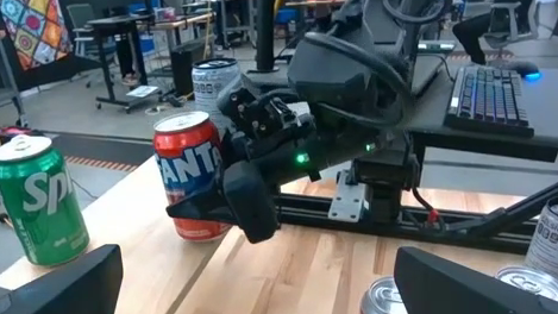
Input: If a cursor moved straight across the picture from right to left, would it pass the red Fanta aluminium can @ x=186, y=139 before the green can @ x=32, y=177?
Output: yes
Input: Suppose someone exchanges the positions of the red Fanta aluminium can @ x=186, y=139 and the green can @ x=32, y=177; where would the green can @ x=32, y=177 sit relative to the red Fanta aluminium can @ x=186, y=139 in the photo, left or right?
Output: right
